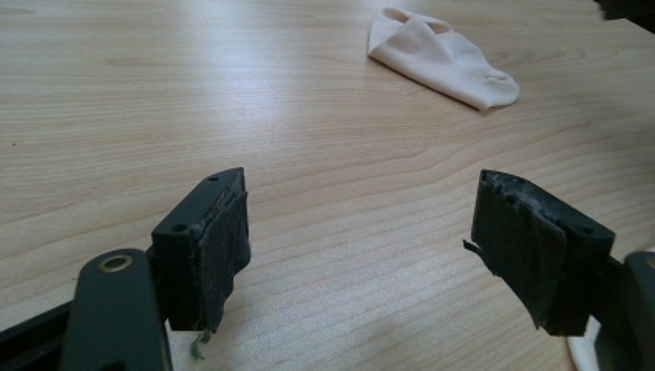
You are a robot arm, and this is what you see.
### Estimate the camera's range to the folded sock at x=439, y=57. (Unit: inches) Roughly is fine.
9

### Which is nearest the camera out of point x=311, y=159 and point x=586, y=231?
point x=586, y=231

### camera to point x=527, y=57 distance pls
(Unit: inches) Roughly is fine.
12

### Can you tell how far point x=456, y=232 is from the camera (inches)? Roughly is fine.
6

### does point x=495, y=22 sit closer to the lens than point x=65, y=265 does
No

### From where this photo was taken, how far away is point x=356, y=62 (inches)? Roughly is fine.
9

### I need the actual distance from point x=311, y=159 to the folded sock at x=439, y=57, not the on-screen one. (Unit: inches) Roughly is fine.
5

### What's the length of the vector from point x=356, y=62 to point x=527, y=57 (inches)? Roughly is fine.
7

